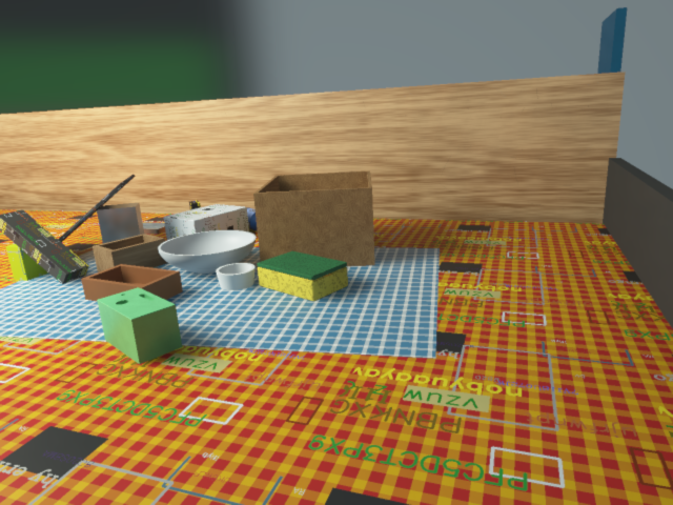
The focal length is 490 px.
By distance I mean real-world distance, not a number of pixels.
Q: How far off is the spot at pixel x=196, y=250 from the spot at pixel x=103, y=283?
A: about 8 inches
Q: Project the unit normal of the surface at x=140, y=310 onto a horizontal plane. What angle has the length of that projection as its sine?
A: about 2 degrees
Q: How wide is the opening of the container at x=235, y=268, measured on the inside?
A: about 2 inches
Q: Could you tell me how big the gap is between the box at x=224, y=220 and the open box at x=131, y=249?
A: about 3 inches
